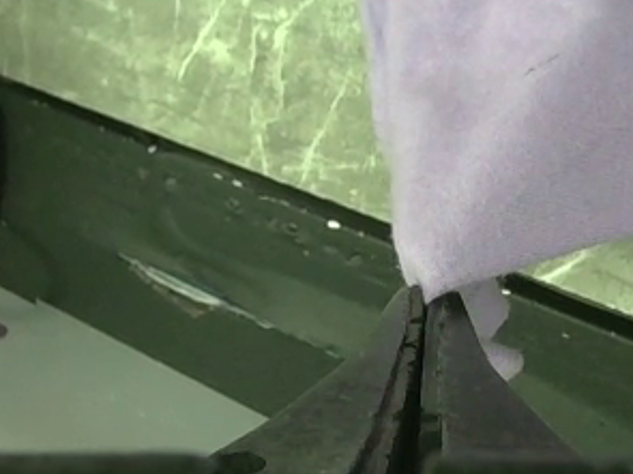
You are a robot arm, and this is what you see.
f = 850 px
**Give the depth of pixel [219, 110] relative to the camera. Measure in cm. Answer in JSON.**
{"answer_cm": 37}

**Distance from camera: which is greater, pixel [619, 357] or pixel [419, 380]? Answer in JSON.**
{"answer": "pixel [619, 357]"}

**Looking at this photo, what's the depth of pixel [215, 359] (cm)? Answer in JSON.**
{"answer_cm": 43}

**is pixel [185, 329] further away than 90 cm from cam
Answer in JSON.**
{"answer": false}

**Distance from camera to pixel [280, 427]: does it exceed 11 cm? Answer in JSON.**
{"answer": false}

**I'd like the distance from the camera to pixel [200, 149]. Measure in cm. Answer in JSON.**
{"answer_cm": 39}

